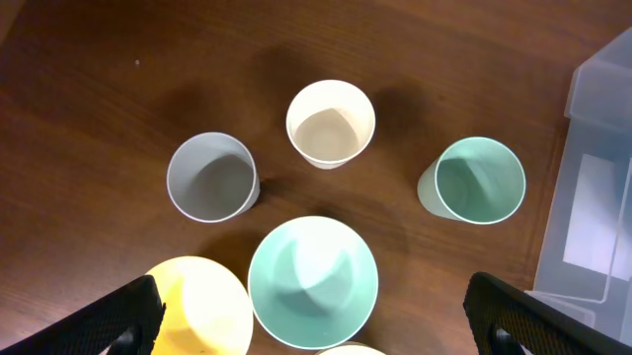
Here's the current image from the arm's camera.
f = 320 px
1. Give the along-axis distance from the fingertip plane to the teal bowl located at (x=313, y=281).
186 millimeters
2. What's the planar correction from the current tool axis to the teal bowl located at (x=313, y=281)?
3 millimeters to the left; 175 millimeters down
